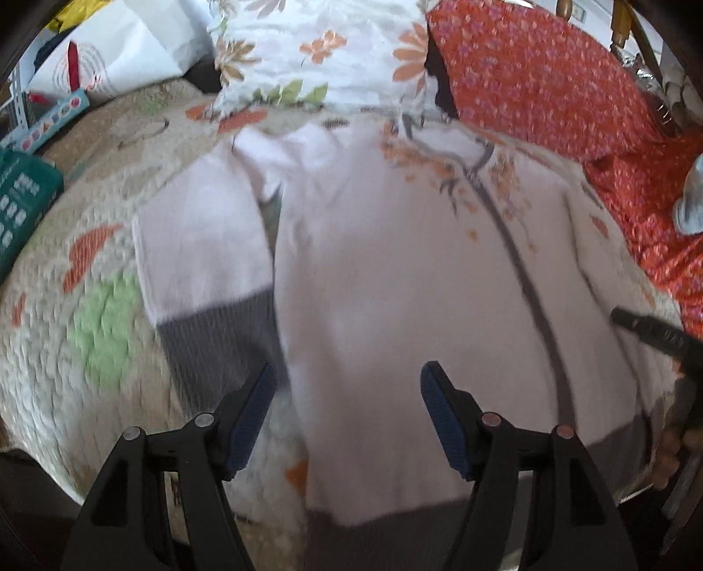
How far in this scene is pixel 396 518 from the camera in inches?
4.28

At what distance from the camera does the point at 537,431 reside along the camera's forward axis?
6.5 centimetres

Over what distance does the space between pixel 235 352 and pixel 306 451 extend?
0.070 meters

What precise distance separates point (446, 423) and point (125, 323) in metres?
0.210

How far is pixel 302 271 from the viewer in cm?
19.2

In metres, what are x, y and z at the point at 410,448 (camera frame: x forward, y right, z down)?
(0.132, 0.035, 0.086)

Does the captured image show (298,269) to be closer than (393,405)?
No

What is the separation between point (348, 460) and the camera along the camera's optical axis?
0.126m

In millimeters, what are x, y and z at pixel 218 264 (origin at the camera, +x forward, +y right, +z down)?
(190, -99, -24)

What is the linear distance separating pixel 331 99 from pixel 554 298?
1.407 ft

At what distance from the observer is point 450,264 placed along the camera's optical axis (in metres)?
0.210

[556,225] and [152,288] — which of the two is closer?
[152,288]

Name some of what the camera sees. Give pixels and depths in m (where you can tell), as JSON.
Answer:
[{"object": "white bag", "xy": [114, 53]}, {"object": "floral pillow", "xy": [321, 48]}, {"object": "strip-shaped pack", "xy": [48, 119]}, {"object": "orange flowered cloth", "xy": [549, 84]}, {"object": "pale pink zip-up sweater", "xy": [396, 272], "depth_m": 0.200}, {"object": "teal box", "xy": [22, 207]}]

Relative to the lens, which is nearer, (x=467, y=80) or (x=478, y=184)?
(x=478, y=184)

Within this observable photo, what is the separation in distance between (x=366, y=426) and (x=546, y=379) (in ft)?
0.465

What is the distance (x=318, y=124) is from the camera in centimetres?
34.5

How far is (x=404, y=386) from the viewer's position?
0.151 m

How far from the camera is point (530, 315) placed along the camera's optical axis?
0.189 metres
